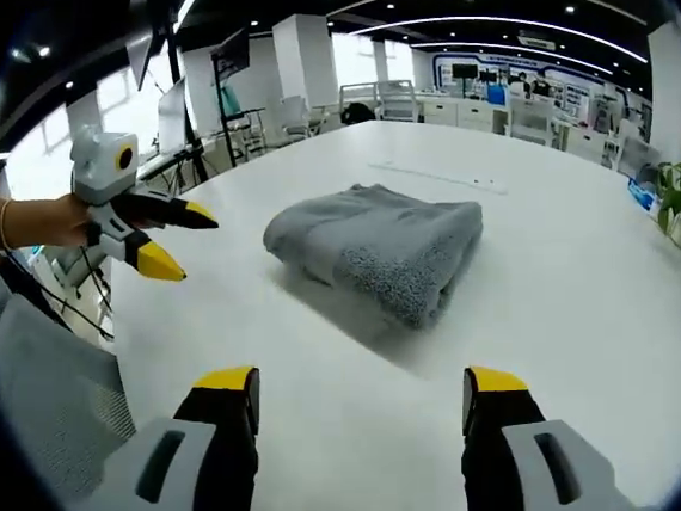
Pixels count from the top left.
depth to point (267, 54) (centimetres): 369.7
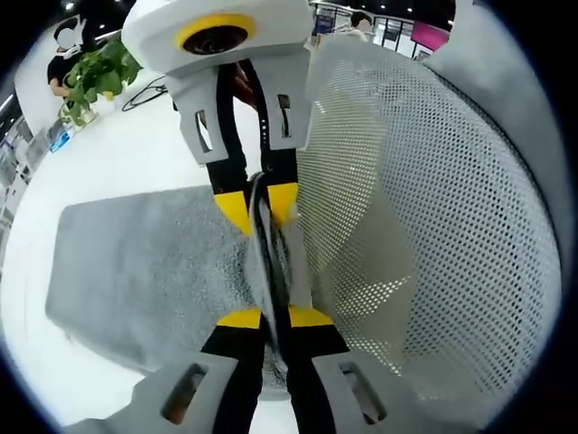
depth to point (277, 172) (centimetres): 12.0
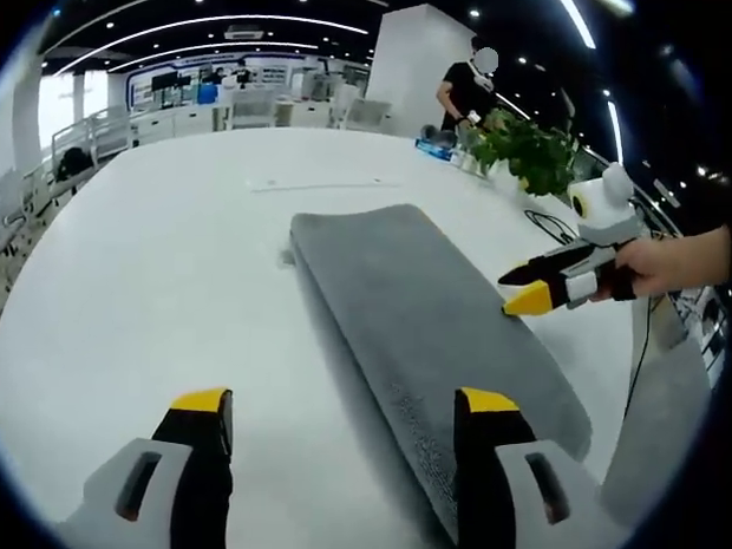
depth to point (240, 102) (centimetres): 188.2
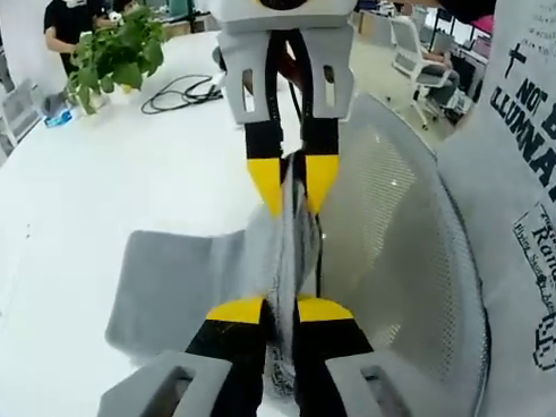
depth to point (350, 77) (centimetres): 12.9
